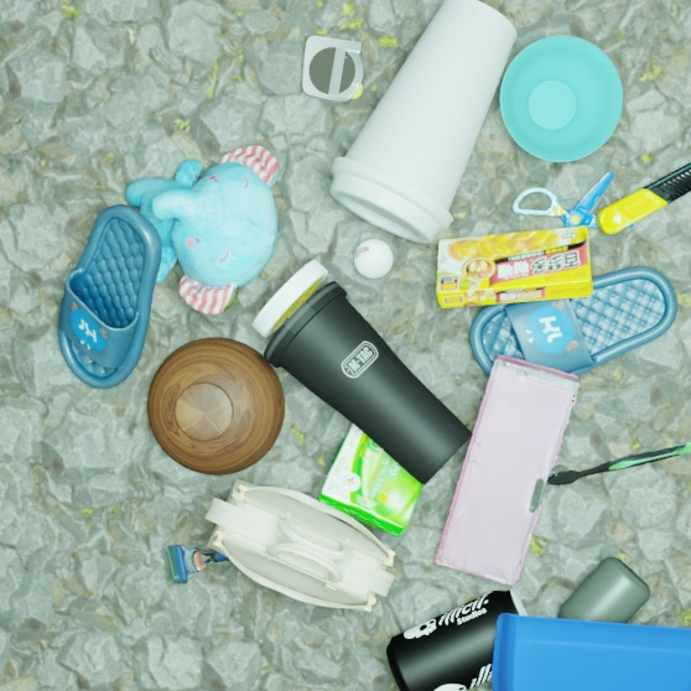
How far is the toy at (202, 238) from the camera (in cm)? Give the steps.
Opposite edges: (198, 161), (198, 312)
Actual span across the line of sight ≈ 15.3 cm
Span in the image = 312 − 161 = 151 px
Focal length ≈ 1140 px
Depth = focal length × actual span ÷ span in the image = 1140 × 15.3 ÷ 151 = 115.5 cm
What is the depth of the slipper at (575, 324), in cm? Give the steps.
Opposite edges: (474, 357), (677, 300)
Actual span across the line of sight ≈ 21.4 cm
Span in the image = √((677 − 474)² + (357 − 300)²) = 211 px
Depth = focal length × actual span ÷ span in the image = 1140 × 21.4 ÷ 211 = 115.6 cm
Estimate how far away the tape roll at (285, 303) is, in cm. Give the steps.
Opposite edges: (322, 263), (256, 331)
Actual span across the line of sight ≈ 9.6 cm
Span in the image = √((322 − 256)² + (331 − 263)²) = 95 px
Depth = focal length × actual span ÷ span in the image = 1140 × 9.6 ÷ 95 = 115.2 cm
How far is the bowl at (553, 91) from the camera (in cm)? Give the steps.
Opposite edges: (560, 35), (560, 162)
Actual span across the line of sight ≈ 12.7 cm
Span in the image = 162 − 35 = 127 px
Depth = focal length × actual span ÷ span in the image = 1140 × 12.7 ÷ 127 = 114.0 cm
